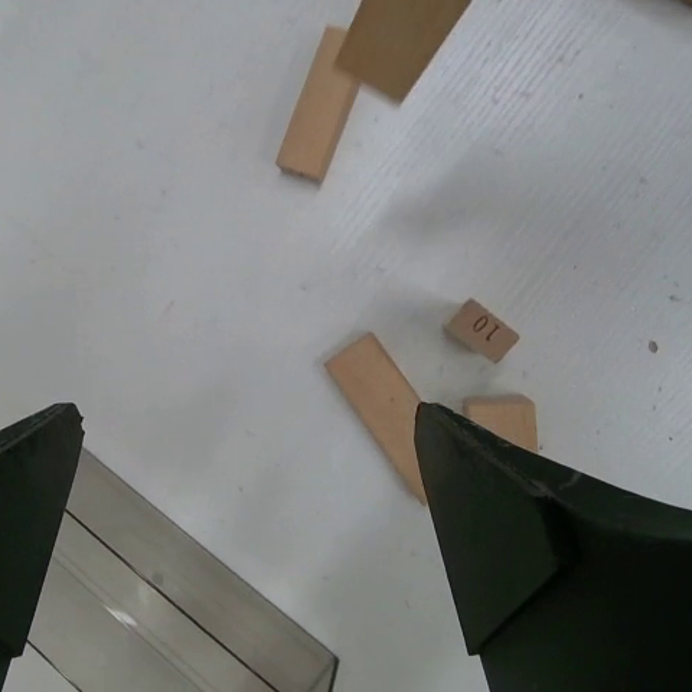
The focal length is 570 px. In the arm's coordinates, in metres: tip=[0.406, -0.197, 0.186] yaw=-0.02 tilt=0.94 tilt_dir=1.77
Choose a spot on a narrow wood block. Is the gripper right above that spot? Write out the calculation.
Narrow wood block: pixel (365, 374)
Going straight down, the gripper lands at: (338, 389)
Gap right in the picture: about 0.015 m
Gap up in the picture: about 0.007 m
Picture right, in the arm's axes = (cos(yaw), sin(yaw)) = (cos(-0.02), sin(-0.02)) = (1.000, -0.020)
Picture up, in the arm's axes = (-sin(yaw), cos(yaw)) = (0.020, 1.000)
Move = gap right * picture right + gap up * picture up = 0.015 * (1.000, -0.020) + 0.007 * (0.020, 1.000) = (0.015, 0.007) m
New position = tip + move = (0.406, -0.197) + (0.015, 0.007) = (0.421, -0.190) m
Distance to move = sqrt(0.015^2 + 0.007^2) = 0.017 m
Lined up (within 0.02 m)? 0.017 < 0.02, so yes
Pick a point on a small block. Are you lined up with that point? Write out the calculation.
Small block: pixel (473, 325)
Going straight down, the gripper lands at: (338, 389)
Gap right in the picture: about 0.063 m
Gap up in the picture: about 0.027 m
Picture right, in the arm's axes = (cos(yaw), sin(yaw)) = (cos(-0.02), sin(-0.02)) = (1.000, -0.020)
Picture up, in the arm's axes = (-sin(yaw), cos(yaw)) = (0.020, 1.000)
Move = gap right * picture right + gap up * picture up = 0.063 * (1.000, -0.020) + 0.027 * (0.020, 1.000) = (0.064, 0.026) m
New position = tip + move = (0.406, -0.197) + (0.064, 0.026) = (0.470, -0.171) m
Distance to move = sqrt(0.064^2 + 0.026^2) = 0.069 m
Lined up (within 0.02 m)? 0.069 >= 0.02, so no
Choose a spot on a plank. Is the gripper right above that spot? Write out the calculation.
Plank: pixel (394, 39)
Going straight down, the gripper lands at: (338, 389)
Gap right in the picture: about 0.040 m
Gap up in the picture: about 0.104 m
Picture right, in the arm's axes = (cos(yaw), sin(yaw)) = (cos(-0.02), sin(-0.02)) = (1.000, -0.020)
Picture up, in the arm's axes = (-sin(yaw), cos(yaw)) = (0.020, 1.000)
Move = gap right * picture right + gap up * picture up = 0.040 * (1.000, -0.020) + 0.104 * (0.020, 1.000) = (0.042, 0.103) m
New position = tip + move = (0.406, -0.197) + (0.042, 0.103) = (0.448, -0.094) m
Distance to move = sqrt(0.042^2 + 0.103^2) = 0.111 m
Lined up (within 0.02 m)? 0.111 >= 0.02, so no
